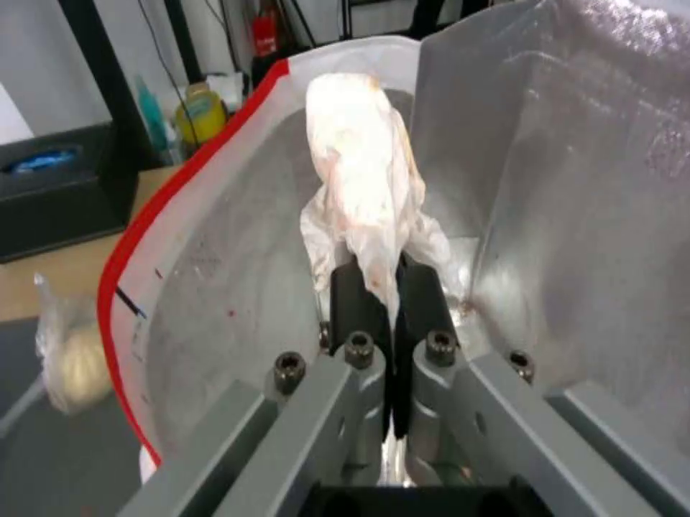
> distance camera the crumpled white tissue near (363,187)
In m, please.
0.117
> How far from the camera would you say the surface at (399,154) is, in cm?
12.4
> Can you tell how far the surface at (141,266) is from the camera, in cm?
16.2
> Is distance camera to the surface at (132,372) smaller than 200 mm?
Yes.
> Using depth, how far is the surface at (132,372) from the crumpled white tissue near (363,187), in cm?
11.8
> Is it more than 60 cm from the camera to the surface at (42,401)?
No.
